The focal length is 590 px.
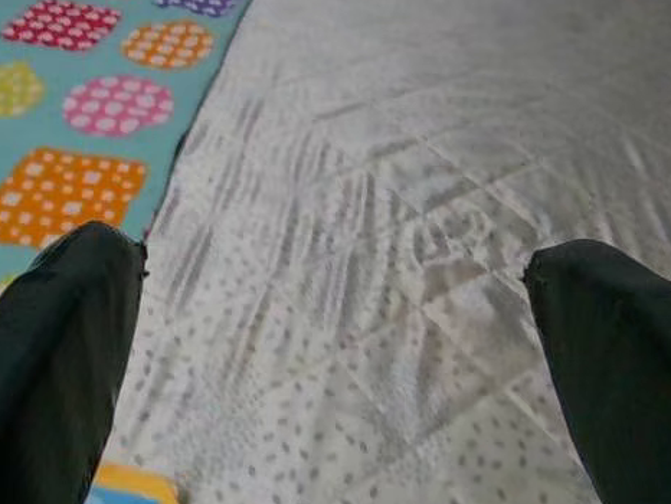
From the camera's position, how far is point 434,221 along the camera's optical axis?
62.2 centimetres

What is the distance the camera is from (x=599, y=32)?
1.011 m

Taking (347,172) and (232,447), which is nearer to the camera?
(232,447)

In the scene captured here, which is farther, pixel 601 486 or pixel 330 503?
pixel 330 503

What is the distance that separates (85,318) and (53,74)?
74.3cm

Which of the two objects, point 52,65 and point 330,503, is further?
point 52,65

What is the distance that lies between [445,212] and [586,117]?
12.46 inches

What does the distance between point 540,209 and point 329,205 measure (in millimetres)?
234

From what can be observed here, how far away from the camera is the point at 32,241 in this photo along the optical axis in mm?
520

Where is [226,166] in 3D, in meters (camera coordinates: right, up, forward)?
(-0.120, 0.094, 0.636)

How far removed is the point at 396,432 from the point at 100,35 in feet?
2.157

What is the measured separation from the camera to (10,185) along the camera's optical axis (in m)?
0.565

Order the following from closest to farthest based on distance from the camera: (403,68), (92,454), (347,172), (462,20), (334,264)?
(92,454) < (334,264) < (347,172) < (403,68) < (462,20)

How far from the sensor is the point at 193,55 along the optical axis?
0.778 meters

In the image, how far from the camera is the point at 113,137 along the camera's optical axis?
2.087ft

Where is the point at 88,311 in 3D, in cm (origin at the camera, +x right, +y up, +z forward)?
(-3.1, -0.8, 7.2)

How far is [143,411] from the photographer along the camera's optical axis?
432 millimetres

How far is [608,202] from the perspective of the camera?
0.687 meters

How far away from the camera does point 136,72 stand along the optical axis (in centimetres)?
72.9

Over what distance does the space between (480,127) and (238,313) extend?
422 mm

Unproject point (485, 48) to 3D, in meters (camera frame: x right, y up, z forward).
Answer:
(0.228, 0.313, 0.911)

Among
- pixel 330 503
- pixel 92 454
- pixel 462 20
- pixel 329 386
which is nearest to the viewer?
pixel 92 454

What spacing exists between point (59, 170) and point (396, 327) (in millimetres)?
376
